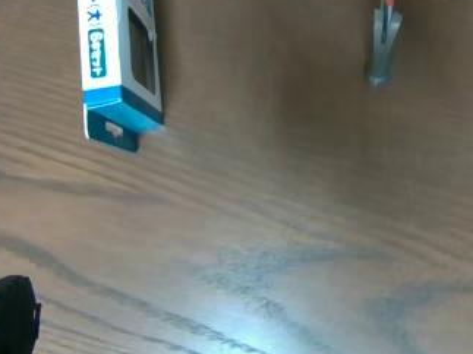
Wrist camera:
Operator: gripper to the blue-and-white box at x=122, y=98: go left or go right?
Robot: left
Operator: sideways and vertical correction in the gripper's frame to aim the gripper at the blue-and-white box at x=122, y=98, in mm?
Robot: 88 millimeters left; 23 millimeters down
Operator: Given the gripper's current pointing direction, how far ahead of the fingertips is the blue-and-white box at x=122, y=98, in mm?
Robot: 160 millimeters
